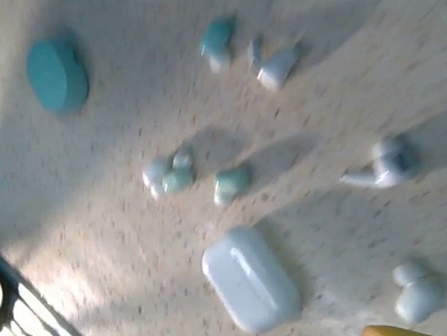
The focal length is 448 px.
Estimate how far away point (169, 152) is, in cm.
30.2
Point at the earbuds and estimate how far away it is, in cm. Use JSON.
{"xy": [378, 165], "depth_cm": 21.1}
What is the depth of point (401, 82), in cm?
20.9
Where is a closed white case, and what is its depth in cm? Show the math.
Position in the image: (252, 279)
Opposite edges: (221, 237), (279, 325)
Span in pixels = √((279 - 221)² + (325 - 237)²) = 105 px
Actual span ≈ 5.7 cm
Distance from the camera = focal length × actual span / span in pixels = 448 × 5.7 / 105 = 24.3 cm
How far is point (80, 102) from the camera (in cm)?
34.7
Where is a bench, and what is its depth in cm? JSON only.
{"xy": [434, 42], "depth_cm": 19.9}
